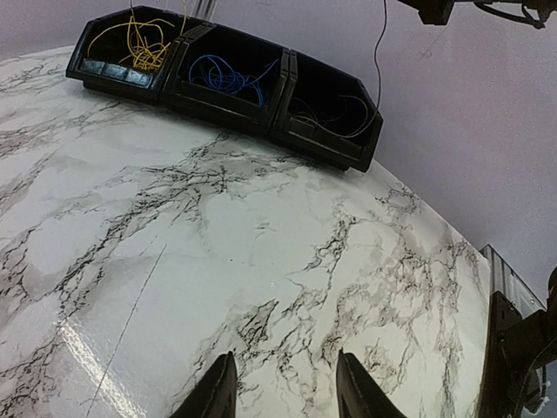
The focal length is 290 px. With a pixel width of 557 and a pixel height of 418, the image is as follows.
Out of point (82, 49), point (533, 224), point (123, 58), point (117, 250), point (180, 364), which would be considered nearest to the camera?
point (180, 364)

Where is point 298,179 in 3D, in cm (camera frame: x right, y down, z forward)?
(1.6, -3.7, 30.8)

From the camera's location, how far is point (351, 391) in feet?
0.230

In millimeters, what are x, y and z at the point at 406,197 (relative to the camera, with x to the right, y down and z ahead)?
(169, -25, 384)

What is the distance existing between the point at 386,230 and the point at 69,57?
495 mm

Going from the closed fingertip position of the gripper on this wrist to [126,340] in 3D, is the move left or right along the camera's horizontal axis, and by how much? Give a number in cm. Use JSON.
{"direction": "left", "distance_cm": 9.1}

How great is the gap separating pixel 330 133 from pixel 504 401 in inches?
13.47

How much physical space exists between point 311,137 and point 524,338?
323mm

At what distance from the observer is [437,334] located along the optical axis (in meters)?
0.234

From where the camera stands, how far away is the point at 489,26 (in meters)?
0.286

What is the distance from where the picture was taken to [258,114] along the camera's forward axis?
290 mm

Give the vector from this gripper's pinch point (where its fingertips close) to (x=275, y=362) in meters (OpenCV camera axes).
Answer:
(-0.006, 0.039, 0.076)

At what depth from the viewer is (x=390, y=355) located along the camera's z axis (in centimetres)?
20.2

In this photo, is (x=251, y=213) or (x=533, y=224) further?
(x=533, y=224)

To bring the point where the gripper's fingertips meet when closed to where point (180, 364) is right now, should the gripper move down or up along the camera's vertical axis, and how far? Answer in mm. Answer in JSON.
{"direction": "down", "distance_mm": 32}

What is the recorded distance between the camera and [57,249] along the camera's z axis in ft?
0.504

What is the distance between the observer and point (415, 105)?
15.79 inches

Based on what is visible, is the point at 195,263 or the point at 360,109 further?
the point at 360,109

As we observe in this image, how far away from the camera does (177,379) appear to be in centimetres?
13.9

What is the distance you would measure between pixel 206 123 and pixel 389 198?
0.242 metres

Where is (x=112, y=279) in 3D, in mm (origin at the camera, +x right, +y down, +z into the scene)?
(-108, 40, 161)

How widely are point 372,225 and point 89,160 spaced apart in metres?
0.283

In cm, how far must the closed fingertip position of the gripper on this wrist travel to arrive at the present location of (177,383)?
8.4

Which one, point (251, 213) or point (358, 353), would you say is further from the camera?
point (251, 213)

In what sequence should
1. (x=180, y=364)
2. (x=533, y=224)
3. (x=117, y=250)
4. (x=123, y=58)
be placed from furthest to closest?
1. (x=533, y=224)
2. (x=123, y=58)
3. (x=117, y=250)
4. (x=180, y=364)

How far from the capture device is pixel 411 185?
453 mm
